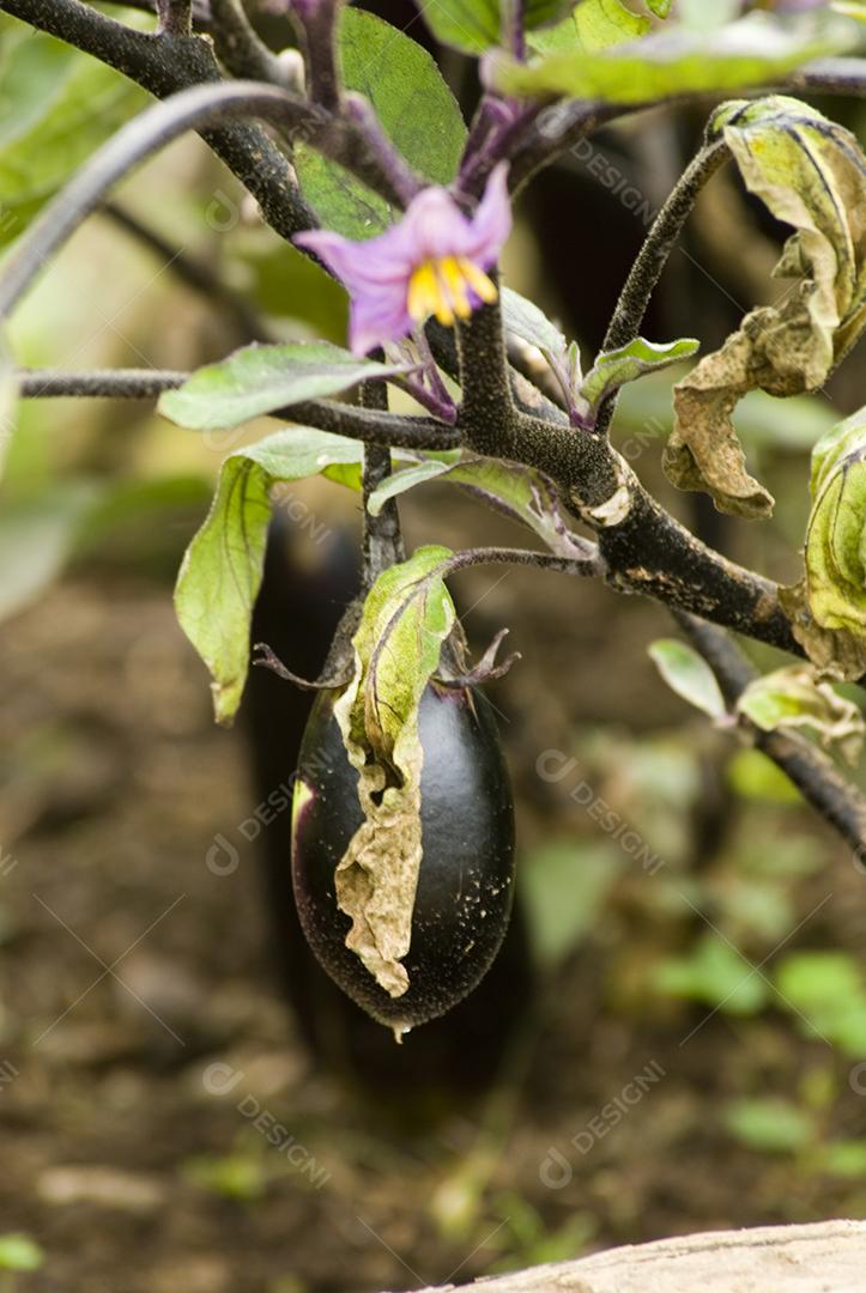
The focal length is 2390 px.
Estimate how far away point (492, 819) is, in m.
0.725
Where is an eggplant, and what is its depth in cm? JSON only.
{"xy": [444, 862], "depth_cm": 71.1}
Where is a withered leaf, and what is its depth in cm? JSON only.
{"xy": [804, 313], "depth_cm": 66.9}
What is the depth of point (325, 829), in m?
0.723
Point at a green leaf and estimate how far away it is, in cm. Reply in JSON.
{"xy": [388, 759], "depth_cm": 68.8}
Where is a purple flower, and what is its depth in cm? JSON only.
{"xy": [419, 263], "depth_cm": 57.0}
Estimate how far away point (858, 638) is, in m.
0.728
